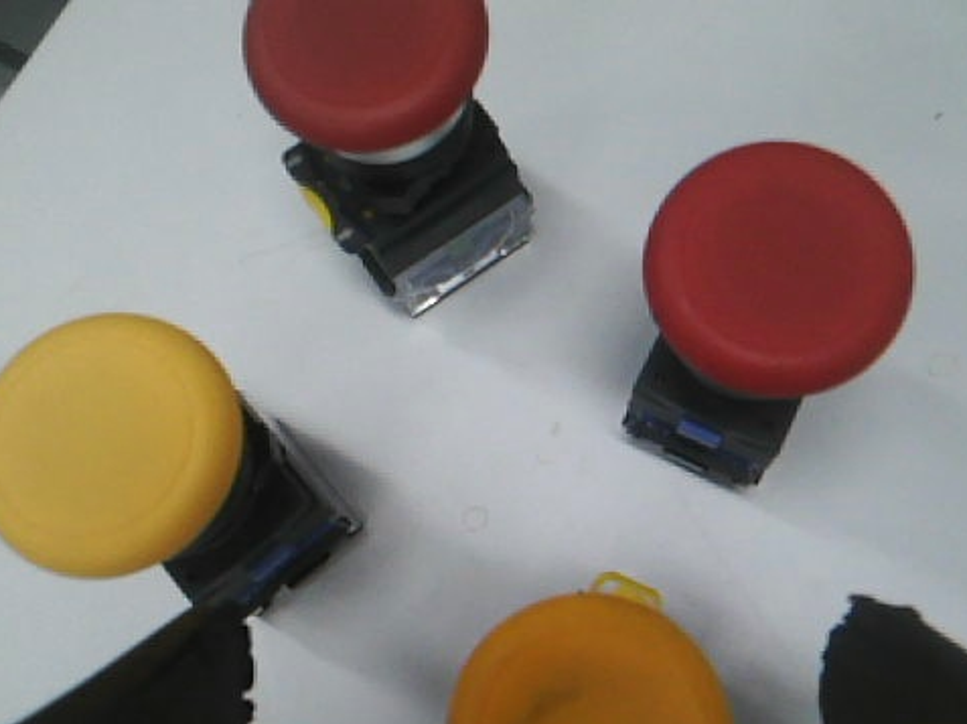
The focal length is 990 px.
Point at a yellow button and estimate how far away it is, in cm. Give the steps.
Position in the image: (108, 426)
Endpoints: (108, 315), (108, 574)
Apparent size = 574 - 315 = 259 px
Actual size ≈ 3.8 cm
Depth = focal length * actual size / apparent size = 990 * 3.8 / 259 = 14.5 cm
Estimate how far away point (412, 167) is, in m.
0.169
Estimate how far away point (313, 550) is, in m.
0.196
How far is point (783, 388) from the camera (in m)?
0.142
